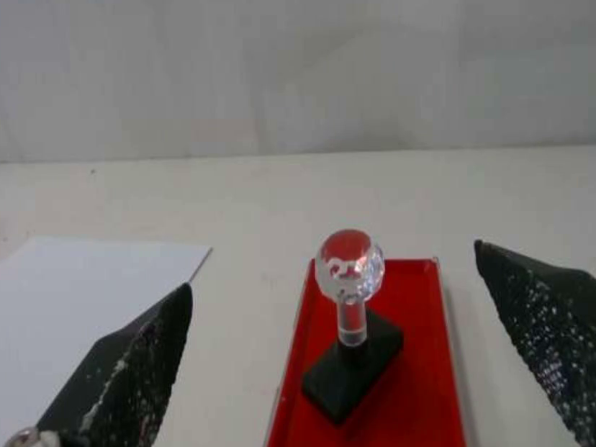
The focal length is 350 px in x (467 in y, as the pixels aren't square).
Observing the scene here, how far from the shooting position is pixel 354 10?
0.366m

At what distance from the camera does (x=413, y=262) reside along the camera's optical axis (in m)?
0.236

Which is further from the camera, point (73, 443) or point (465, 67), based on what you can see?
point (465, 67)

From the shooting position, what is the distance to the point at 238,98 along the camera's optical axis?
436 millimetres

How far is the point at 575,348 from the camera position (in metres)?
0.078

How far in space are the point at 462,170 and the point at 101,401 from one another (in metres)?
0.367

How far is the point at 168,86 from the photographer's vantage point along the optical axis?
0.452 meters

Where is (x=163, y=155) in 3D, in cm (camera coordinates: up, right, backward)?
(7.1, -18.5, -48.8)

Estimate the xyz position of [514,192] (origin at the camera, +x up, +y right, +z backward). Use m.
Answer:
(0.022, 0.205, -0.320)

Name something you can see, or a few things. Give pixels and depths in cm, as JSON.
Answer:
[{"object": "stamp", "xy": [352, 332], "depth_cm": 16.1}]

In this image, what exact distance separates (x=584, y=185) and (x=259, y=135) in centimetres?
34.9

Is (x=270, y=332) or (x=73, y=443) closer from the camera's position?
(x=73, y=443)

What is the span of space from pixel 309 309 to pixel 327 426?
67 millimetres

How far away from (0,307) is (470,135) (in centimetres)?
46.8

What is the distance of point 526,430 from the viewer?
0.165 metres

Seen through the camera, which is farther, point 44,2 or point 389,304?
point 44,2

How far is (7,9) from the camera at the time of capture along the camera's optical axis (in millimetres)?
464

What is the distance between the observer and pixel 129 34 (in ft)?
1.434
